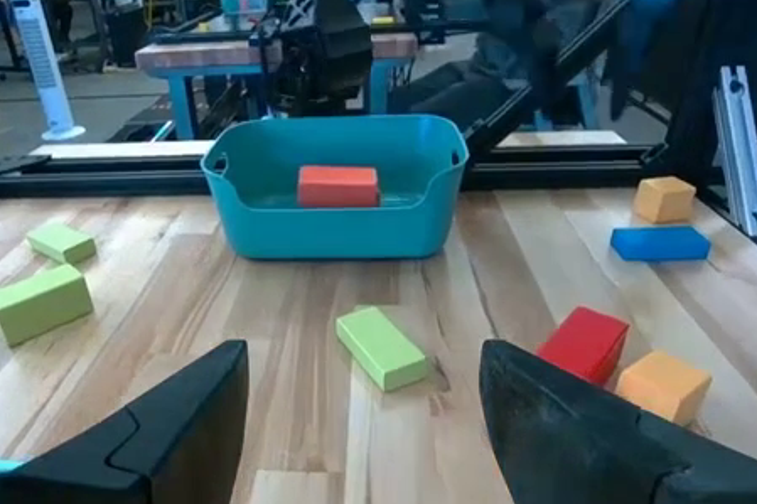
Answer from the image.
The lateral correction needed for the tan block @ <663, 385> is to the right.
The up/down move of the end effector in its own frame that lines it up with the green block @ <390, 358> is 98 mm down.
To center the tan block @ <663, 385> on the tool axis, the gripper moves 156 mm right and 85 mm down.
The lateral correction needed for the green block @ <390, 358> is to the right.
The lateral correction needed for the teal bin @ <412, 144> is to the right.
